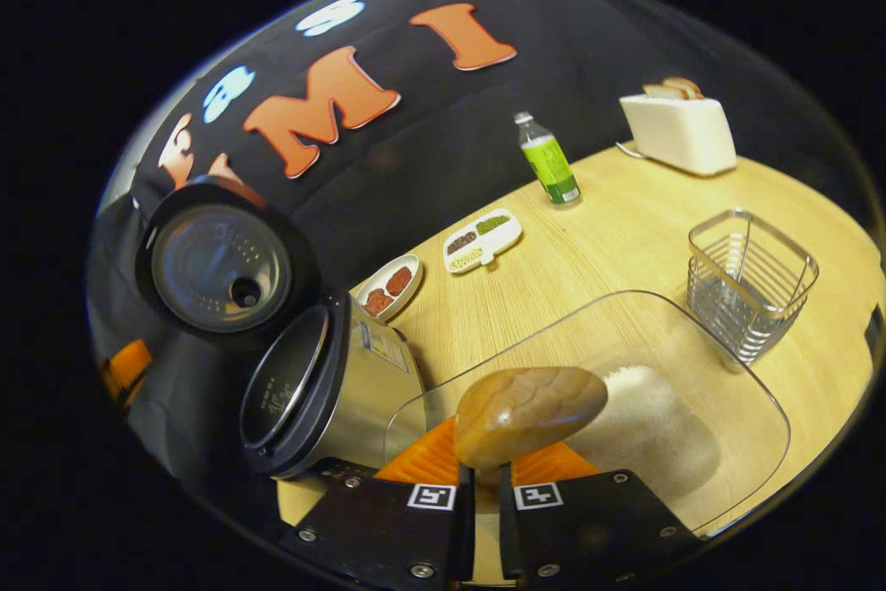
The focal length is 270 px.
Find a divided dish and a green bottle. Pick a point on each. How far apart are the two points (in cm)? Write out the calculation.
Divided dish: pixel (483, 238), depth ≈ 48.7 cm
Green bottle: pixel (550, 161), depth ≈ 36.1 cm
Offset across the image ≈ 15.5 cm
Depth offset = 48.7 − 36.1 = 12.6 cm
Total distance = √(offset across the image² + depth offset²) = √(15.5² + 12.6²) = 20.0 cm
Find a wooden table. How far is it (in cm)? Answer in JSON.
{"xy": [615, 236], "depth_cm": 32.4}
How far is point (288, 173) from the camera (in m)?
0.491
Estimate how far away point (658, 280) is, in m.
0.241
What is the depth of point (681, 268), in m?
0.232
